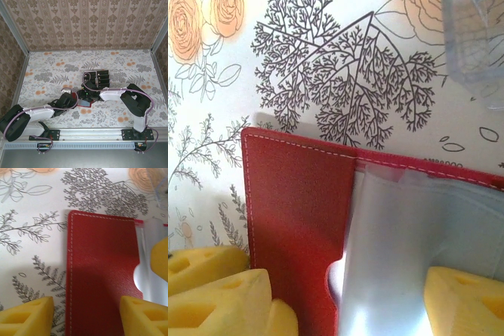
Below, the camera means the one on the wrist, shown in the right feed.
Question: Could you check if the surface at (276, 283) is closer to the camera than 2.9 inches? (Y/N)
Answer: N

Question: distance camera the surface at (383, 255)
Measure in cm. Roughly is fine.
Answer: about 10 centimetres

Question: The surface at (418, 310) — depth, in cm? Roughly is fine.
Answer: about 10 centimetres

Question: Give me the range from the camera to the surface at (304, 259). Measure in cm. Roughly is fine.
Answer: about 12 centimetres

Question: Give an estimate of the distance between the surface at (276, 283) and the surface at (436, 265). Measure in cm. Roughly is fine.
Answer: about 8 centimetres

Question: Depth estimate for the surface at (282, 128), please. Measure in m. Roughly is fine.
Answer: about 0.13 metres

